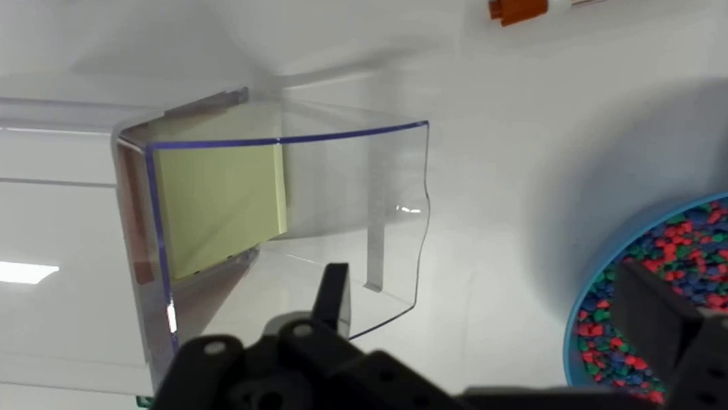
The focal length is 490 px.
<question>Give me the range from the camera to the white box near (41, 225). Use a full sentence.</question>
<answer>In this image, the depth of the white box near (41, 225) is roughly 18.2cm.</answer>
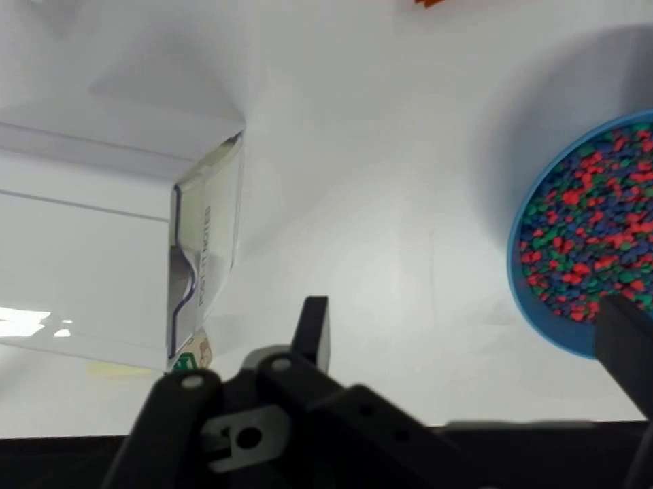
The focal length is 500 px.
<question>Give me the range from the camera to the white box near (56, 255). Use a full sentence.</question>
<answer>In this image, the depth of the white box near (56, 255) is roughly 26.0cm.</answer>
